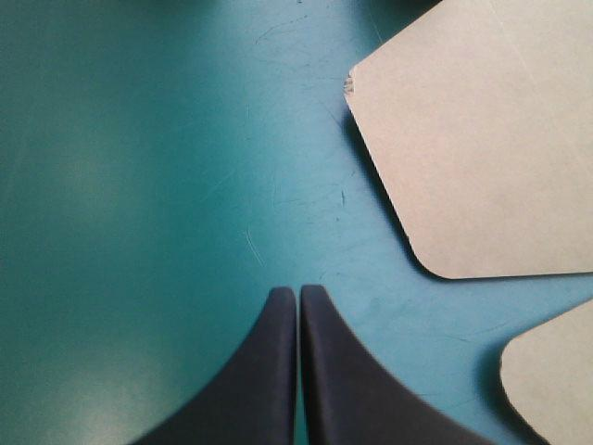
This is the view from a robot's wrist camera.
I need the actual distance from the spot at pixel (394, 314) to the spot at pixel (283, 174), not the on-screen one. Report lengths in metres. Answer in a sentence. Measured in 3D, the distance from the spot at pixel (394, 314) to the spot at pixel (283, 174) is 0.096 metres.
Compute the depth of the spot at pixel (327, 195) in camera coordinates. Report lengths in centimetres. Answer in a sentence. The camera sees the spot at pixel (327, 195) at a depth of 25.6 centimetres.
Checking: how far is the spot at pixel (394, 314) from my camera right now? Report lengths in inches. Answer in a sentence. Measured from the camera, the spot at pixel (394, 314) is 9.1 inches away.
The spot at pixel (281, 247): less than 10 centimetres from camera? No
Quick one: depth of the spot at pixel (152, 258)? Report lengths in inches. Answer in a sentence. The depth of the spot at pixel (152, 258) is 9.7 inches.
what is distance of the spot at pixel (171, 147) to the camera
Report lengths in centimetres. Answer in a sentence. The spot at pixel (171, 147) has a depth from the camera of 27.1 centimetres.
